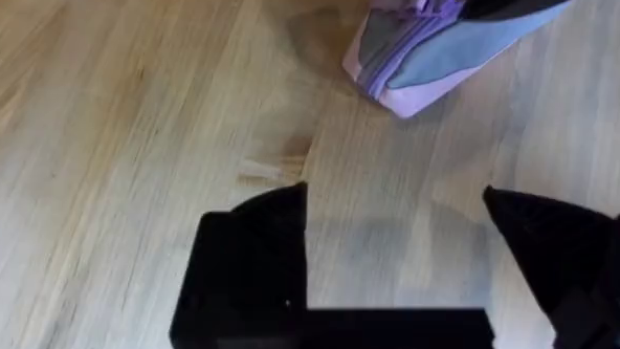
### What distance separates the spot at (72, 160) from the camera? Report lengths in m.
0.291 meters

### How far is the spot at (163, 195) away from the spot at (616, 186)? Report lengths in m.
0.347 meters

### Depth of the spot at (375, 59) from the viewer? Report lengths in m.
0.260 meters

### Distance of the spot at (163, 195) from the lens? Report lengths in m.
0.286 meters

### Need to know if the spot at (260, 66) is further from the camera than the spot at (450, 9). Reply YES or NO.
YES

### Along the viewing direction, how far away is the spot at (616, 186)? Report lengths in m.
0.295 meters

